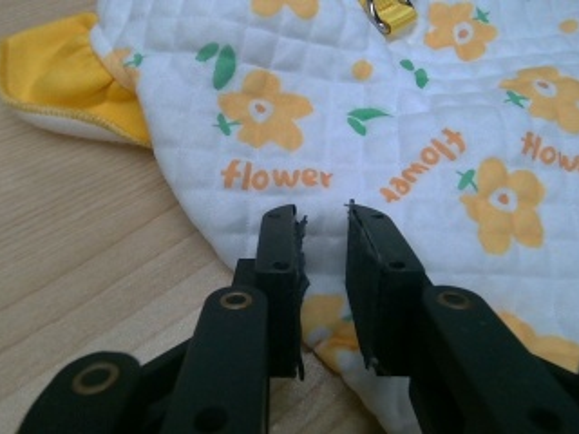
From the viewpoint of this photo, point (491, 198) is 9.8cm away.
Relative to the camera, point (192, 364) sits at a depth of 5.6cm.
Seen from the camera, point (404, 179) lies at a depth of 9.7cm.
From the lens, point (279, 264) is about 7.5cm away.
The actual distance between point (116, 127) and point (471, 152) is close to 10.4cm.
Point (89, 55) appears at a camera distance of 12.3cm.
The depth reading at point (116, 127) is 12.3cm.
